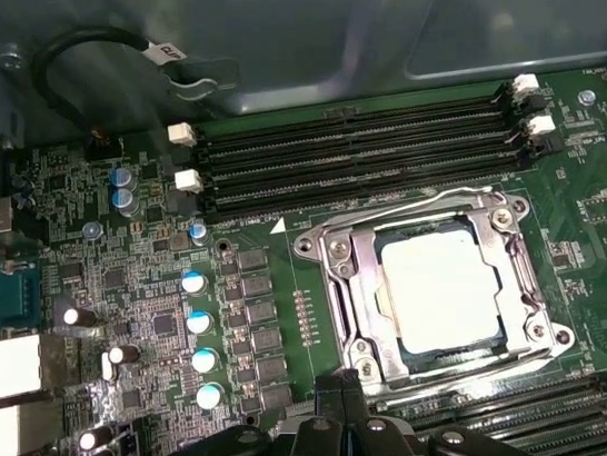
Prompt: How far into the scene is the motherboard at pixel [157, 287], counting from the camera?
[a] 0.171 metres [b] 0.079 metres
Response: a

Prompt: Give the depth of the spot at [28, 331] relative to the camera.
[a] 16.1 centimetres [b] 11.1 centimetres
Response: a

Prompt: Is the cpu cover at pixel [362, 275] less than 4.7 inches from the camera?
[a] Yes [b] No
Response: b

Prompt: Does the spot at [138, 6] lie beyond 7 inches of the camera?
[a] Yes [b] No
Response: b

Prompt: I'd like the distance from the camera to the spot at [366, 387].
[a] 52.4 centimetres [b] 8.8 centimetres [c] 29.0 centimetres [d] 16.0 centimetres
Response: d

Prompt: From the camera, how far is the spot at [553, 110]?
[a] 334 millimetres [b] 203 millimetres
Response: b

